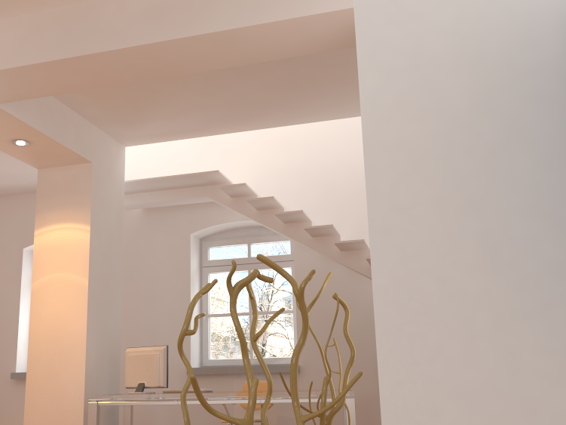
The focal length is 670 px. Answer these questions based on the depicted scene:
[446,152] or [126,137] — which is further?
[126,137]

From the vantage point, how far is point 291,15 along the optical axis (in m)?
4.12

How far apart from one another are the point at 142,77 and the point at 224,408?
433cm

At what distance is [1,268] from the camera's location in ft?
28.9

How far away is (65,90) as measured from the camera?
16.3 feet

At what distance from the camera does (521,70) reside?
1204mm

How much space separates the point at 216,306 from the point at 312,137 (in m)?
3.37

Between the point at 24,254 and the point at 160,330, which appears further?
the point at 24,254

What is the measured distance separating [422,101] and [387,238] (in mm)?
260

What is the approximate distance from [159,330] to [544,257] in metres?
7.33

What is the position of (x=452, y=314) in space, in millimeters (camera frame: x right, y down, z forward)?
(283, 170, 1138)

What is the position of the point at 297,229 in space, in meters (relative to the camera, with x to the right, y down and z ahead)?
(0.15, 0.18, 7.24)

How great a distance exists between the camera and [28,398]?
20.3 feet

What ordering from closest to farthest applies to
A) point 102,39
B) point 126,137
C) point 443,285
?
1. point 443,285
2. point 102,39
3. point 126,137

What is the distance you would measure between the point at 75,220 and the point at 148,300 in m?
2.01

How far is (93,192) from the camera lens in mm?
6550

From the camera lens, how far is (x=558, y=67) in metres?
1.19

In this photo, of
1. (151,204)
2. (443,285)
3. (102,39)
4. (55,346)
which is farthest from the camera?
(151,204)

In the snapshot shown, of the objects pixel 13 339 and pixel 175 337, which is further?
pixel 13 339

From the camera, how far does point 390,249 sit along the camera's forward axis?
1.19 meters

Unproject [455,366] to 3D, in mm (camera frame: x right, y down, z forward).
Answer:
(283, 253, 1117)

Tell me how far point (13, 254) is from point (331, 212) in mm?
4340

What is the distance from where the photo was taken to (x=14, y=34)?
4627mm
